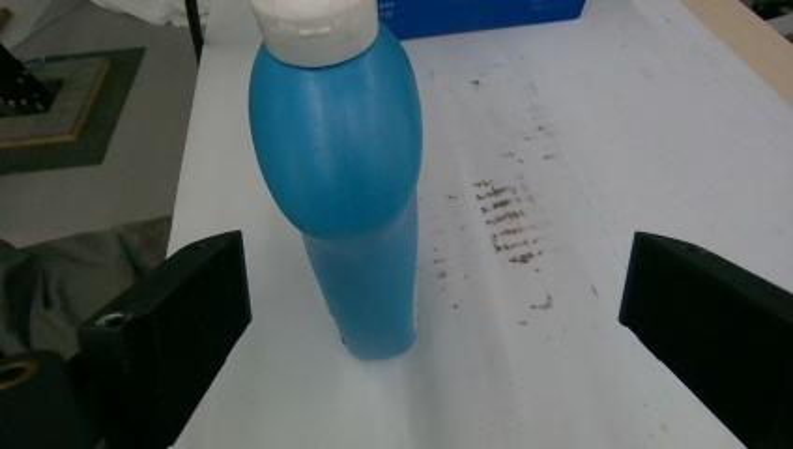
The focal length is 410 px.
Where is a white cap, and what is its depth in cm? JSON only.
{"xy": [318, 32], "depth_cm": 9.4}
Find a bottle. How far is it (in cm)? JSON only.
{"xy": [333, 109], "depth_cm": 10.3}
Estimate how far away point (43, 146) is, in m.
1.283
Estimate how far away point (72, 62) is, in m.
1.478
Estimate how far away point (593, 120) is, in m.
0.336
